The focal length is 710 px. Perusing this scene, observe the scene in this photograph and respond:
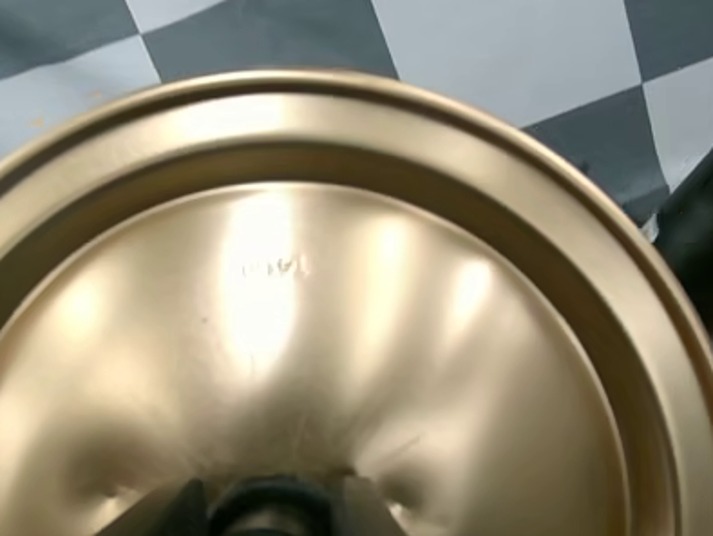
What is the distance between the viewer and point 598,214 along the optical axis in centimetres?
14.9

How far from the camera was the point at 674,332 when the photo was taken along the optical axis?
5.72 inches

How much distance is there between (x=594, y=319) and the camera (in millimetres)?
149

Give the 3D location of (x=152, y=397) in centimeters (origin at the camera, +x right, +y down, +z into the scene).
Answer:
(-4.2, 2.7, 14.4)

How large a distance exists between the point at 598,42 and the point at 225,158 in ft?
1.38

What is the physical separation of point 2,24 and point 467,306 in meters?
0.48

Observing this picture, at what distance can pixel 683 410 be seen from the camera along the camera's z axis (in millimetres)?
143

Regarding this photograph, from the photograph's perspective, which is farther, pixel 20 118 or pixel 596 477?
pixel 20 118

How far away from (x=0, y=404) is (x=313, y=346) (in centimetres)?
6.9

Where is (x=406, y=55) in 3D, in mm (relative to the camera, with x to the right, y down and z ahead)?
(35, -149, 510)

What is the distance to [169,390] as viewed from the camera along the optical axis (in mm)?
144

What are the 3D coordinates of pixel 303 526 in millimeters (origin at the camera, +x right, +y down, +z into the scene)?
(-9, 42, 111)

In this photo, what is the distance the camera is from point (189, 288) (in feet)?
0.49

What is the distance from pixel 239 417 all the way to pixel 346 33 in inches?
16.27

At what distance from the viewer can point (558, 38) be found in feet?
1.65

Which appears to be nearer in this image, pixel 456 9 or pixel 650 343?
pixel 650 343

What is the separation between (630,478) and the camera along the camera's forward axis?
14.8cm

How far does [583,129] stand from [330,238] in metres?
0.42

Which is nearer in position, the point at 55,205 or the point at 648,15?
the point at 55,205

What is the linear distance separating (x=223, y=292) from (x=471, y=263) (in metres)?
0.05

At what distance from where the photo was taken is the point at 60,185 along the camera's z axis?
0.15 m
